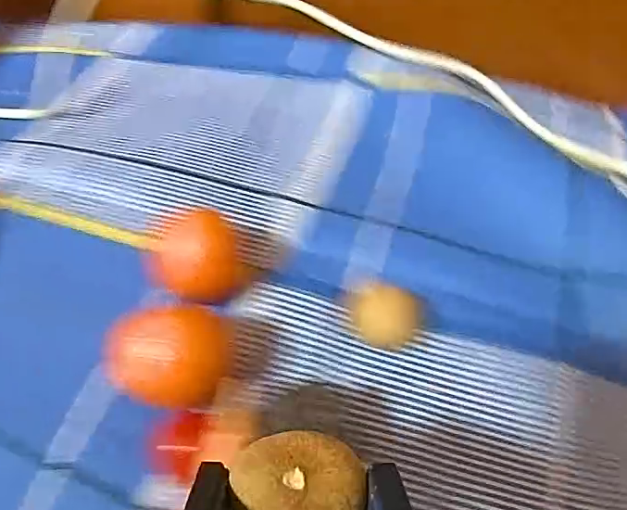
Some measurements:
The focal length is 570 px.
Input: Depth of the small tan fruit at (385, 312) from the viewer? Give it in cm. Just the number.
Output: 20.8
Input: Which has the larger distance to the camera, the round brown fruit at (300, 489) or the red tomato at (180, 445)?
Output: red tomato
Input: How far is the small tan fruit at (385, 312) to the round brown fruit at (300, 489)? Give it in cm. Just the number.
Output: 10.1
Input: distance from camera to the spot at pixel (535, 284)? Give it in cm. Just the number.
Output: 24.0
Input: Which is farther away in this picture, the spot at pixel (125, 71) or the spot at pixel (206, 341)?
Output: spot at pixel (125, 71)
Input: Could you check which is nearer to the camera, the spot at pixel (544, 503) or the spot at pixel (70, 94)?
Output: spot at pixel (544, 503)
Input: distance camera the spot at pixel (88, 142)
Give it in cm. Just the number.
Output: 30.1
